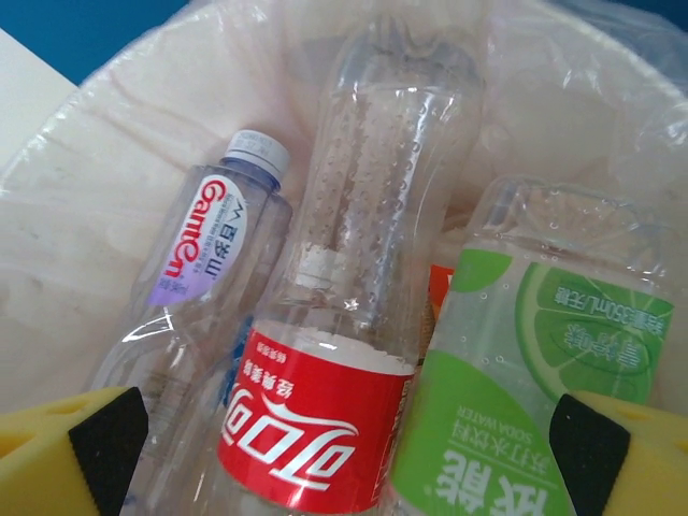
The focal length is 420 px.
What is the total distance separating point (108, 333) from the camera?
0.226m

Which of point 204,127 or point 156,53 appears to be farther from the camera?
point 204,127

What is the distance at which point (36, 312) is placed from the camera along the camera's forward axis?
7.58 inches

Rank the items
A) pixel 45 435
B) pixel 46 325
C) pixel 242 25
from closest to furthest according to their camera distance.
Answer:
pixel 45 435 → pixel 242 25 → pixel 46 325

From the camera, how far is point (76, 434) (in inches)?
2.83

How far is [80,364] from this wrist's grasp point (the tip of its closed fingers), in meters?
0.175

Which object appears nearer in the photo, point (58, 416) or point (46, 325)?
point (58, 416)

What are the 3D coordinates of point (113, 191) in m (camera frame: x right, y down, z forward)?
(-0.115, -0.033, 0.211)

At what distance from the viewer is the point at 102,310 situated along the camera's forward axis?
0.734ft

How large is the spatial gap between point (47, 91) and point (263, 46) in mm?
367

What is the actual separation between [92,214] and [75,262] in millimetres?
26

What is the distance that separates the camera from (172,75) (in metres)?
0.187

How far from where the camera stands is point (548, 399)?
0.118 metres

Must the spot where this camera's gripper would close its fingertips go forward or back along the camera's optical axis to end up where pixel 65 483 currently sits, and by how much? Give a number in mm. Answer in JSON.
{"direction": "back", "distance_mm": 25}

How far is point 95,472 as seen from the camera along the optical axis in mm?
77

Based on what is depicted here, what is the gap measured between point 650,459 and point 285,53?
7.36 inches

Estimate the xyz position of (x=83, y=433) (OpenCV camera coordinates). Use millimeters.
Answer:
(-45, 31, 74)

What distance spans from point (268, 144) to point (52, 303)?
0.129 metres

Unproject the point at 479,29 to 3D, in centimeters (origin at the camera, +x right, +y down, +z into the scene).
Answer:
(4.7, -7.7, 14.2)

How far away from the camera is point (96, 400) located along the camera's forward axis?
0.268 ft

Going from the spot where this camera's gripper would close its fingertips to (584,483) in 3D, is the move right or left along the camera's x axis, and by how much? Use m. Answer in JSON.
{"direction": "right", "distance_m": 0.046}

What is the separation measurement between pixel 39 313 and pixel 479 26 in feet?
0.721

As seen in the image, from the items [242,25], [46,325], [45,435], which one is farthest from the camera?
[46,325]

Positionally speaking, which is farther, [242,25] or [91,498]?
[242,25]

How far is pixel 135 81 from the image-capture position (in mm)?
183

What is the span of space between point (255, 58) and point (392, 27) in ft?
0.214

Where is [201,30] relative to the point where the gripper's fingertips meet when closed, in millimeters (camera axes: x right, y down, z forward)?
(-59, -128, 80)
